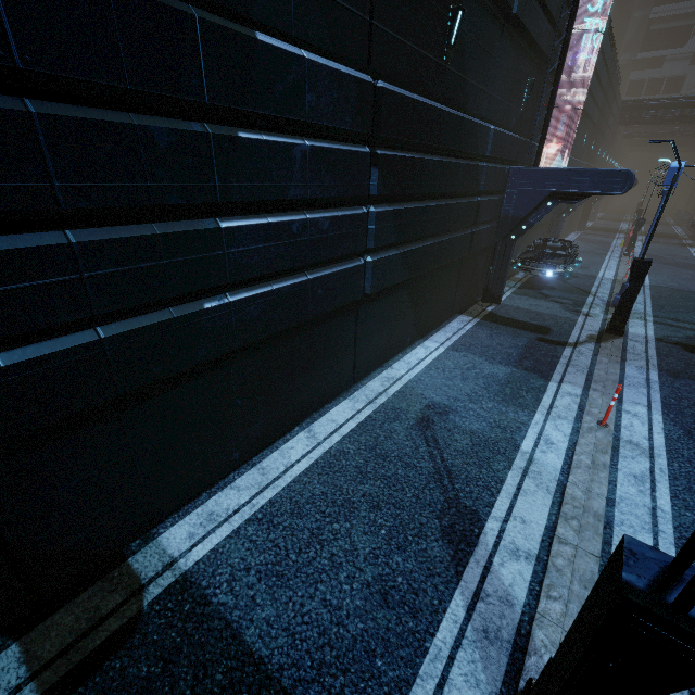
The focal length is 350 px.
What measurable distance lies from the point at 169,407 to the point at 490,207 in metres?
11.6

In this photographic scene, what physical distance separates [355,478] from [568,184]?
11687 millimetres

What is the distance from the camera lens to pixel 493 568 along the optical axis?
4555 millimetres

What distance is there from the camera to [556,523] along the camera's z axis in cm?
519

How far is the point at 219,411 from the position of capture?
5.21 metres

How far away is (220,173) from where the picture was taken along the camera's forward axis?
391cm

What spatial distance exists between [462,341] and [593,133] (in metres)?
27.9

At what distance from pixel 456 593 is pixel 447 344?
23.7 ft

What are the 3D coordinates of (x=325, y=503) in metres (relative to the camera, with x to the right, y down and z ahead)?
(-0.34, 2.41, 5.37)

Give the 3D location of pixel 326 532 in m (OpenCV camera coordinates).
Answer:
(-0.30, 2.63, 4.93)

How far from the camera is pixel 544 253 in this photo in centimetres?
1572

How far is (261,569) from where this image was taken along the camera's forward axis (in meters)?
4.45

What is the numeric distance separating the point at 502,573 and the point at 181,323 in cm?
510

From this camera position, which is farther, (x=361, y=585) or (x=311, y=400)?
(x=311, y=400)

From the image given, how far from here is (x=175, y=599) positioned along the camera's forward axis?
410 centimetres

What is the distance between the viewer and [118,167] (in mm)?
3141

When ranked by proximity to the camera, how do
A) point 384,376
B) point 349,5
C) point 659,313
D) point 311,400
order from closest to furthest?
1. point 349,5
2. point 311,400
3. point 384,376
4. point 659,313

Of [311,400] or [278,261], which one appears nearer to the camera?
[278,261]

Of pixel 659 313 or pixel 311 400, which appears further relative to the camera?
pixel 659 313

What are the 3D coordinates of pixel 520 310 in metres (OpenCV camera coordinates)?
(6.78, -1.47, 13.59)

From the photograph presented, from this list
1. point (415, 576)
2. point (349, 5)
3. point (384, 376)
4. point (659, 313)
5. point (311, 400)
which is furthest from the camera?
point (659, 313)

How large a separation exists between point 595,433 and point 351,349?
526 cm

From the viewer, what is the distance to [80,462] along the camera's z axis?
12.6 feet
